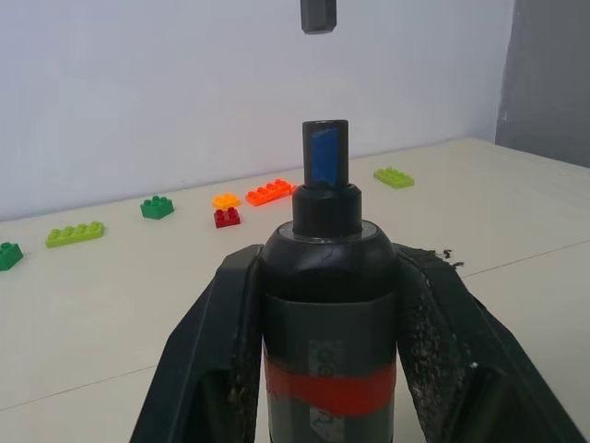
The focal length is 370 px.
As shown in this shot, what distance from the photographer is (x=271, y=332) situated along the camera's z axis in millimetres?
85

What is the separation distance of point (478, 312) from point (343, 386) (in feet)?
0.11

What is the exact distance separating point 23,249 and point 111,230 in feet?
0.34

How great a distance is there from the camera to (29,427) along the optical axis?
0.22m

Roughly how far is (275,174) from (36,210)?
0.38 m

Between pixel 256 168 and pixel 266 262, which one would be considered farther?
pixel 256 168

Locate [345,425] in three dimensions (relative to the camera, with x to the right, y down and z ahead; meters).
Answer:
(0.012, 0.047, 0.084)

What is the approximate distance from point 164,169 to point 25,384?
1.288ft

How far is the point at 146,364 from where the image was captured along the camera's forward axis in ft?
0.84

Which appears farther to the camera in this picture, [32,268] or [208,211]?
[208,211]

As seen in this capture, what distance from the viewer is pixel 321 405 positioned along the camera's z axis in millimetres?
83

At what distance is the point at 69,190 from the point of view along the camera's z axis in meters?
0.56

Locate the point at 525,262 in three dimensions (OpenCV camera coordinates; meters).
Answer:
(0.213, 0.036, 0.331)

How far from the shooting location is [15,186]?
536 mm

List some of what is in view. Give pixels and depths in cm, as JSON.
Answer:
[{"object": "screwdriver", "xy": [328, 304], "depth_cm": 7.7}]

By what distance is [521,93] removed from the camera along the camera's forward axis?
27.25 inches

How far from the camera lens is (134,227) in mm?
485
